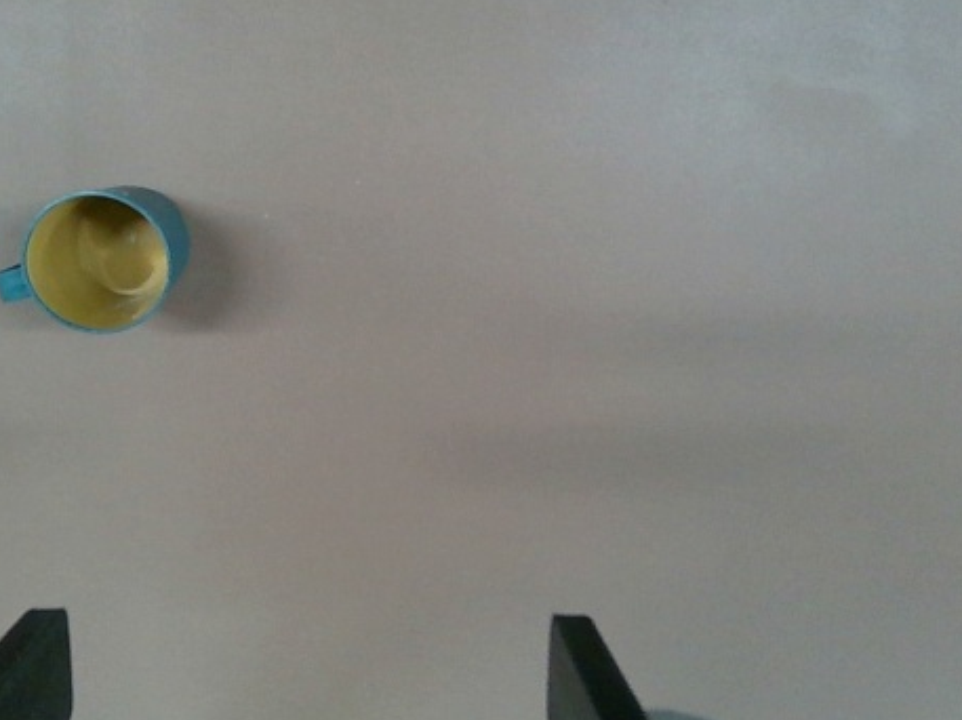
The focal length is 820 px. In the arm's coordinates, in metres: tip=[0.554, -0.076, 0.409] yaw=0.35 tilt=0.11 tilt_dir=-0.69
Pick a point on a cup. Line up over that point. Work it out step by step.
Cup: at (106, 249)
Spot straight below the gripper: (315, 297)
Offset right in the image ≈ -0.140 m
Offset up in the image ≈ 0.036 m
Image right, in the arm's axes = (cos(yaw), sin(yaw)) = (cos(0.35), sin(0.35)) = (0.939, 0.343)
Image up, in the arm's axes = (-sin(yaw), cos(yaw)) = (-0.343, 0.939)
Move = offset right · image right + offset up · image up = -0.140 · (0.939, 0.343) + 0.036 · (-0.343, 0.939) = (-0.144, -0.014) m
New position = tip + move = (0.554, -0.076) + (-0.144, -0.014) = (0.410, -0.090) m
Distance to move = √((-0.144)² + (-0.014)²) = 0.145 m
Already lined up (within 0.02 m)? 0.145 ≥ 0.02, so no
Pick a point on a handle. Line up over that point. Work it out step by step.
Handle: at (13, 289)
Spot straight below the gripper: (315, 297)
Offset right in the image ≈ -0.176 m
Offset up in the image ≈ 0.023 m
Image right, in the arm's axes = (cos(yaw), sin(yaw)) = (cos(0.35), sin(0.35)) = (0.939, 0.343)
Image up, in the arm's axes = (-sin(yaw), cos(yaw)) = (-0.343, 0.939)
Move = offset right · image right + offset up · image up = -0.176 · (0.939, 0.343) + 0.023 · (-0.343, 0.939) = (-0.173, -0.039) m
New position = tip + move = (0.554, -0.076) + (-0.173, -0.039) = (0.381, -0.115) m
Distance to move = √((-0.173)² + (-0.039)²) = 0.177 m
Already lined up (within 0.02 m)? 0.177 ≥ 0.02, so no
